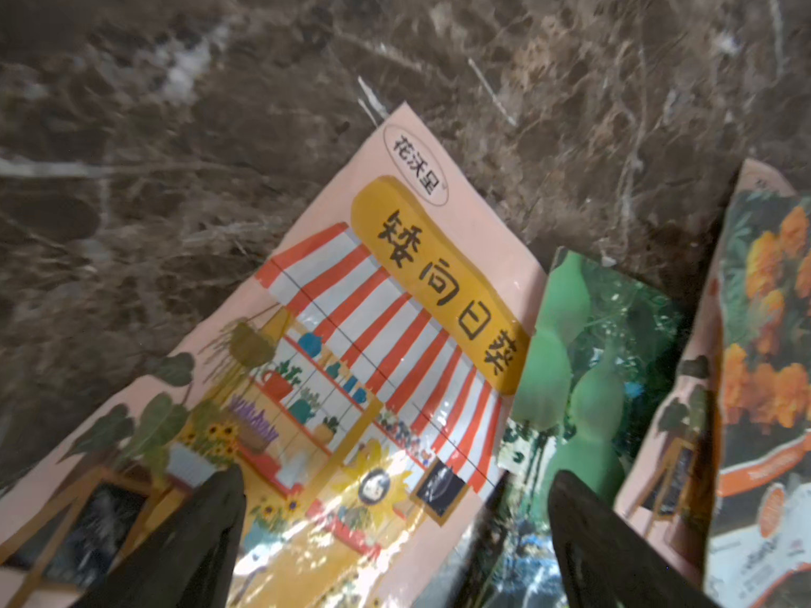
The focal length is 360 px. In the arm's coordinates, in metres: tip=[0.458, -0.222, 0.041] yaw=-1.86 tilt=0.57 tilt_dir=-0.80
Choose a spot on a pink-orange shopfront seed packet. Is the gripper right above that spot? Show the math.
Pink-orange shopfront seed packet: pixel (341, 384)
Going straight down, the gripper lands at: (373, 460)
Error right in the image ≈ -0.011 m
Error up in the image ≈ 0.023 m
Image right, in the arm's axes = (cos(yaw), sin(yaw)) = (cos(-1.86), sin(-1.86)) = (-0.285, -0.958)
Image up, in the arm's axes = (-sin(yaw), cos(yaw)) = (0.958, -0.285)
Move = error right · image right + error up · image up = -0.011 · (-0.285, -0.958) + 0.023 · (0.958, -0.285) = (0.025, 0.004) m
Target = tip + move = (0.458, -0.222) + (0.025, 0.004) = (0.483, -0.218) m
Distance to move = √(0.025² + 0.004²) = 0.025 m
Lined up (within 0.02 m)? 0.025 ≥ 0.02, so no
